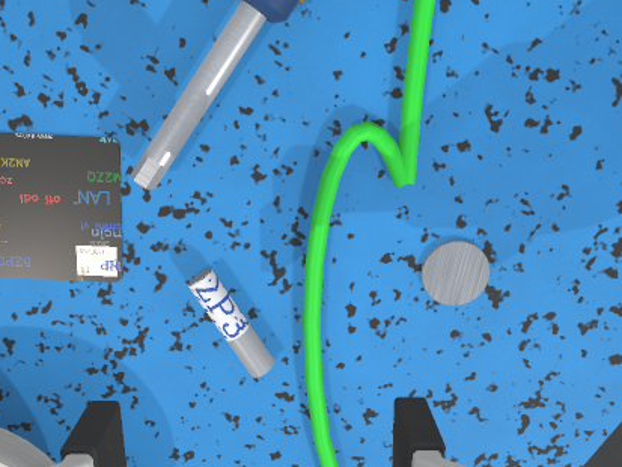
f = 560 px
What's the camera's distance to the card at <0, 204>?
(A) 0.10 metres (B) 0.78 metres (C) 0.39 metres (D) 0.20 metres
(D)
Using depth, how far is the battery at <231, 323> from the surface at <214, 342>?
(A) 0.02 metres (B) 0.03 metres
(A)
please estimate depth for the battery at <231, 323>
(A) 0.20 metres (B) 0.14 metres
(A)
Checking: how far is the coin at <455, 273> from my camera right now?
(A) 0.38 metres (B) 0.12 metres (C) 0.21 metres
(C)
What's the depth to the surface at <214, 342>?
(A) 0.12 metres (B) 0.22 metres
(B)
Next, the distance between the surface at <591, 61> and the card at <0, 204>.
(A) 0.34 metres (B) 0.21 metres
(B)
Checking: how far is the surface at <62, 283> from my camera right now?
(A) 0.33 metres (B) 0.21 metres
(B)
